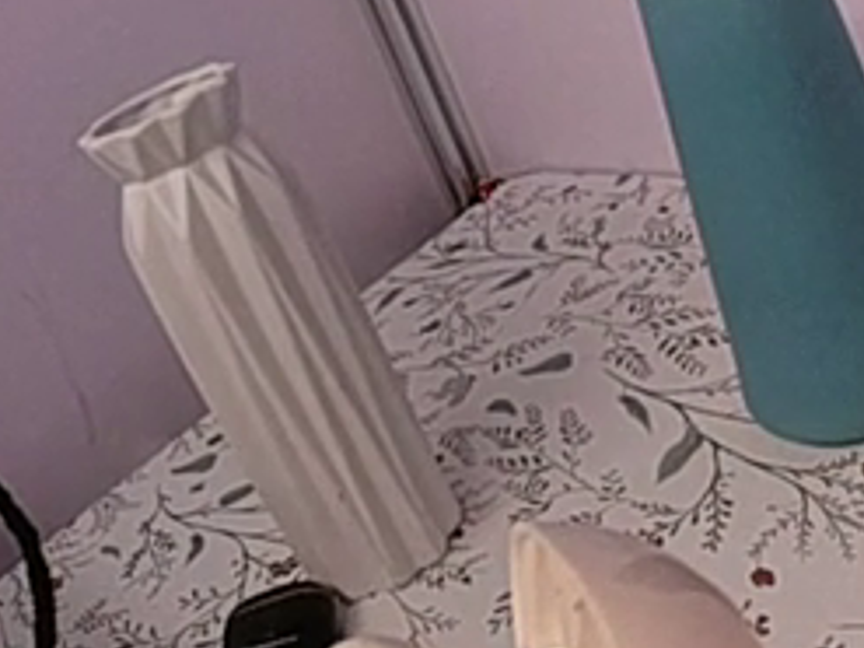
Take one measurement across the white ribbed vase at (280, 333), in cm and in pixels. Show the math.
Actual span ≈ 7.8 cm
Endpoints: (193, 381), (356, 292)
Span in pixels = √((356 - 193)² + (381 - 292)²) = 186 px
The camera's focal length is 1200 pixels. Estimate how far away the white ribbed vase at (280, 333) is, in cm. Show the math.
Depth = focal length × actual span / span in pixels = 1200 × 7.8 / 186 = 50.3 cm
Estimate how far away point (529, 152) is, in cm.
90.5
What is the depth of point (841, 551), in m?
0.44
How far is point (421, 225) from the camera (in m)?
0.96
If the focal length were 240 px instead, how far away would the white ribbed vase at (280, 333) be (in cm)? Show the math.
Depth = focal length × actual span / span in pixels = 240 × 7.8 / 186 = 10.1 cm
